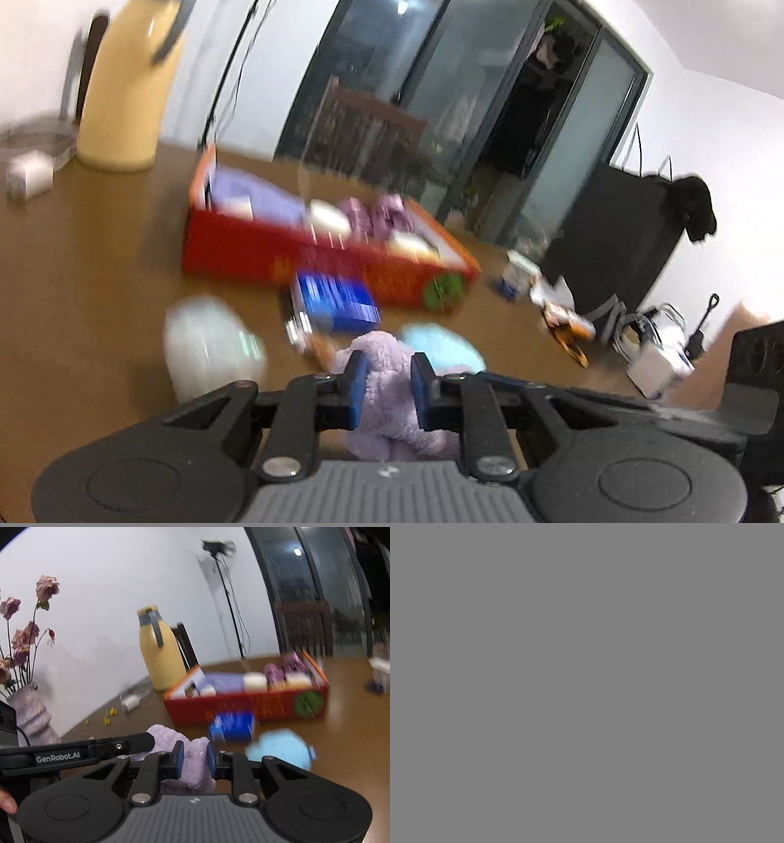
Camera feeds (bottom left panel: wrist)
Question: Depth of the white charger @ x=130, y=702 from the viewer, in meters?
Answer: 0.579 m

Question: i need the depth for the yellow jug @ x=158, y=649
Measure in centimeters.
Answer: 59.3 cm

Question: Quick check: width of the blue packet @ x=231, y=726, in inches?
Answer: 3.2 in

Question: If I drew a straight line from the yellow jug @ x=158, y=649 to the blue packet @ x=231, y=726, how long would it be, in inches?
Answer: 16.3 in

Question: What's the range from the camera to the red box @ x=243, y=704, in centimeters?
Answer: 31.8 cm

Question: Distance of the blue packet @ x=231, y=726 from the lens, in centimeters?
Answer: 30.1 cm

